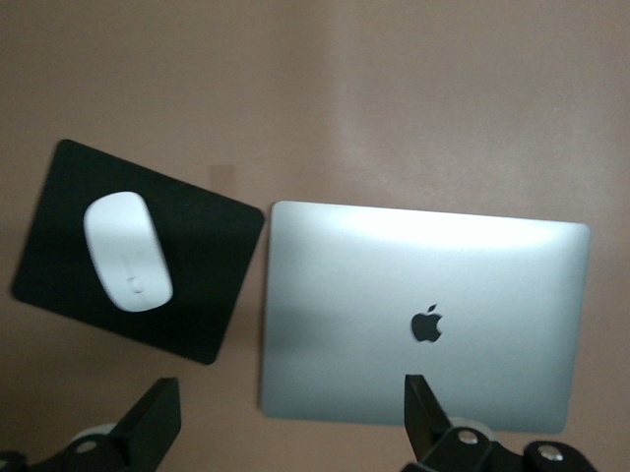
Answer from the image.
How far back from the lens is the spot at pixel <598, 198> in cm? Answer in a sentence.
I'd estimate 36.6cm.
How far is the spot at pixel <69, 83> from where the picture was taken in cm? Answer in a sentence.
It's roughly 34.9cm from the lens.
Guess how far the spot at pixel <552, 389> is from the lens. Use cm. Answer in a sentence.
It's about 37.6cm away.
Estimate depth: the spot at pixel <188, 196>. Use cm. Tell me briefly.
Roughly 35.8cm.
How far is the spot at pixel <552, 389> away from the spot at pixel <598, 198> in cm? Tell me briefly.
Straight line: 19.4cm.
